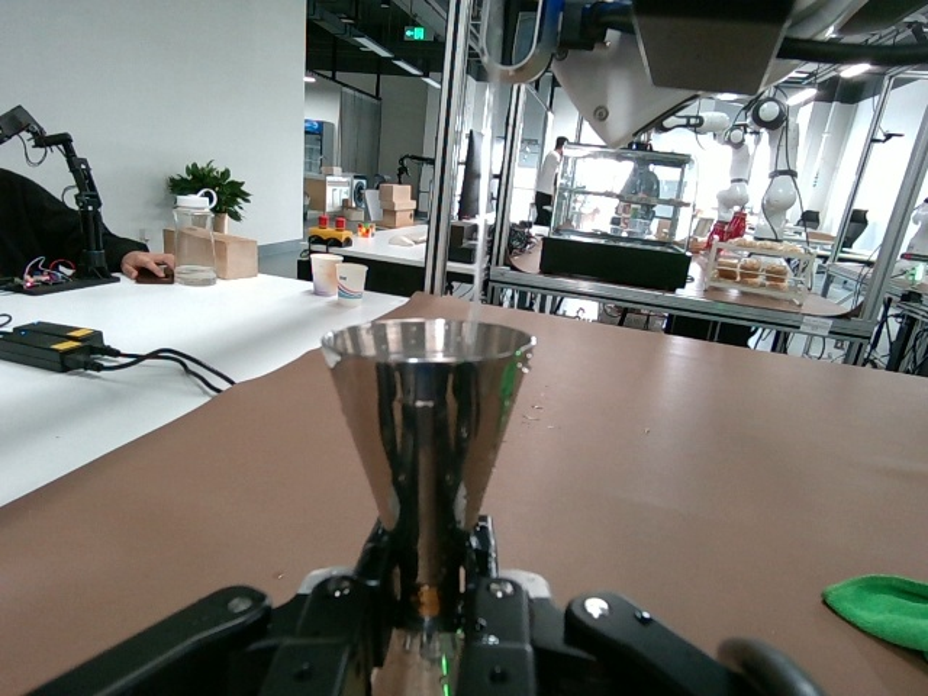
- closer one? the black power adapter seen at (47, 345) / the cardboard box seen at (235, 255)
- The black power adapter
